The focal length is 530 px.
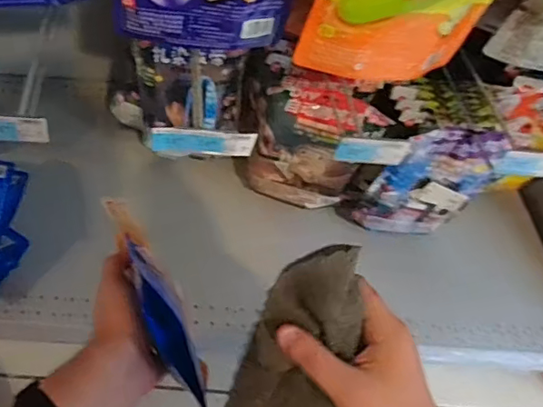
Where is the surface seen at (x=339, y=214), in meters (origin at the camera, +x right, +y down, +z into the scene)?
(0.112, 0.015, 1.023)

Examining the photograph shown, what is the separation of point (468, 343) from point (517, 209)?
26.9 centimetres

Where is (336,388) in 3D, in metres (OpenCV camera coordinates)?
(0.037, 0.119, 0.388)

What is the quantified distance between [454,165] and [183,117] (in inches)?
16.77

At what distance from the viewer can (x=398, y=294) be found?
3.382 feet

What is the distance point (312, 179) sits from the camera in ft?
3.05

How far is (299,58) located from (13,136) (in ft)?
1.12

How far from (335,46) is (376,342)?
0.31 metres

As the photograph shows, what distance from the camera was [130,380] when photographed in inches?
16.80

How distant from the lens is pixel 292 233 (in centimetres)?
102.6

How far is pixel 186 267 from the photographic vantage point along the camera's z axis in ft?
3.02

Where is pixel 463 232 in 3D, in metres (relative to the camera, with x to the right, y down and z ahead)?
(0.316, 0.041, 1.029)

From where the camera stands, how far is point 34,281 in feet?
2.71

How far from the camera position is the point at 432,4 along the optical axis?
1.780ft

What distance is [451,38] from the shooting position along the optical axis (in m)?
0.60

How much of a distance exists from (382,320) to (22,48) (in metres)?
0.91

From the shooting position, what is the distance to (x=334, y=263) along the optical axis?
1.261ft

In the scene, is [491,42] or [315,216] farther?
[315,216]

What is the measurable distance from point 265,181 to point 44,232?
1.309 ft
